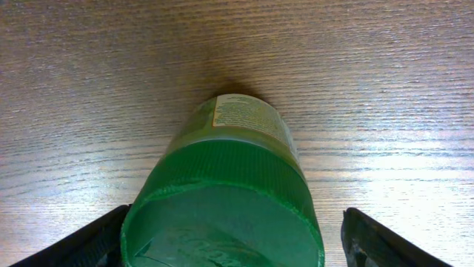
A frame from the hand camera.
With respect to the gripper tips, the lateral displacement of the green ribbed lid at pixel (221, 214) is 0.004 meters left.
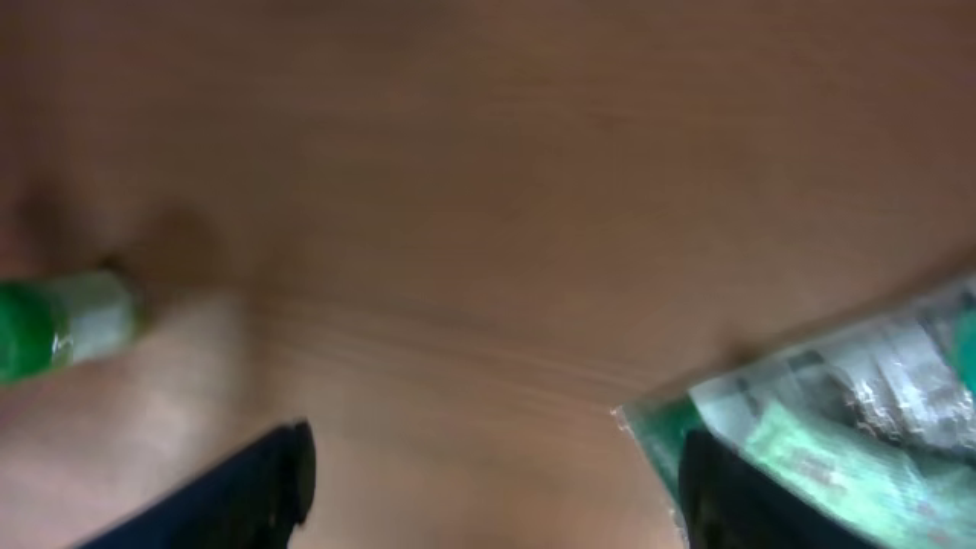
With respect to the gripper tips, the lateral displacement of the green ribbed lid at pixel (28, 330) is 0.291 meters left.
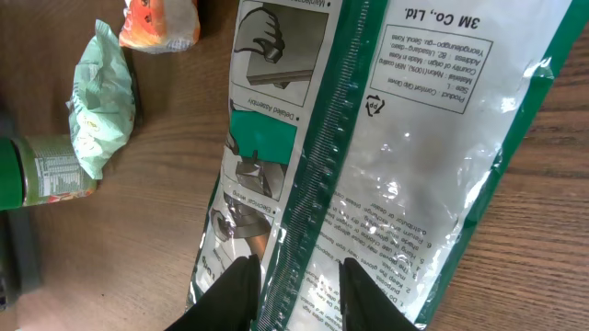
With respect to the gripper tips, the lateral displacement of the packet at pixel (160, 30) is 0.070 meters left.
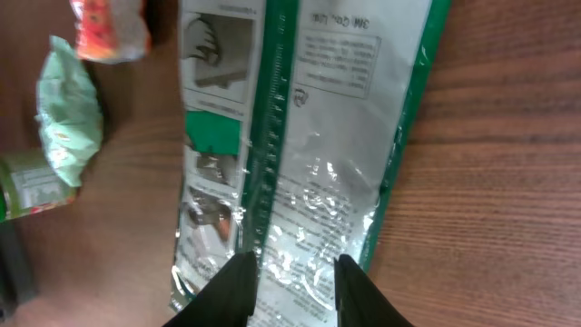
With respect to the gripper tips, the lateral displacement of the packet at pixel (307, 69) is 0.008 meters right.
